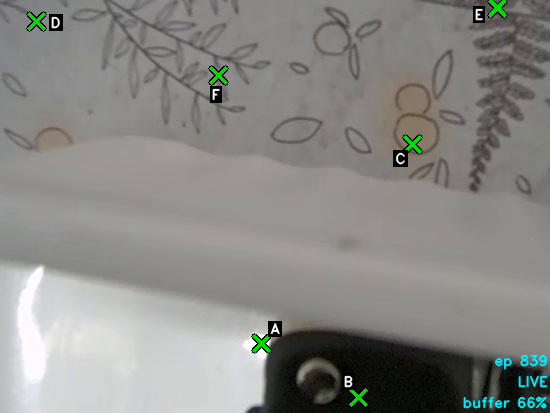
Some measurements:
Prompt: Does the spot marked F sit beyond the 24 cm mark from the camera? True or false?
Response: false

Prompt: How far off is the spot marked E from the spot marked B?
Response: 6.8 cm

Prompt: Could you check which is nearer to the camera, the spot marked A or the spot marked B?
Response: the spot marked B

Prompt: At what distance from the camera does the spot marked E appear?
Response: 8.9 cm

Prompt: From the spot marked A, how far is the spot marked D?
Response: 8.0 cm

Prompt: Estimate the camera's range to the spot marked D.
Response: 11.6 cm

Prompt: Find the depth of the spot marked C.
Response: 10.1 cm

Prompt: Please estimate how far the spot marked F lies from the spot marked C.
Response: 4.2 cm

